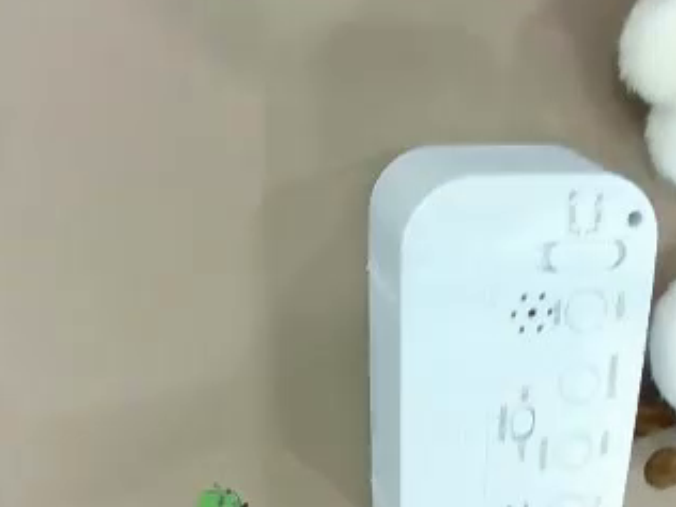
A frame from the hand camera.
I need the actual distance from the point at (396, 366) to the point at (490, 418), not the on-screen one. Give it in millimeters.
29mm
How much farther than the point at (490, 418) is the point at (242, 266) from the camera?
Options: 30mm | 18mm
30mm
Let me know the depth of the point at (623, 112).
Options: 227mm | 156mm
227mm
Please determine how far apart the point at (482, 56) and the point at (623, 112) are.
Options: 11mm | 30mm | 19mm | 49mm
49mm
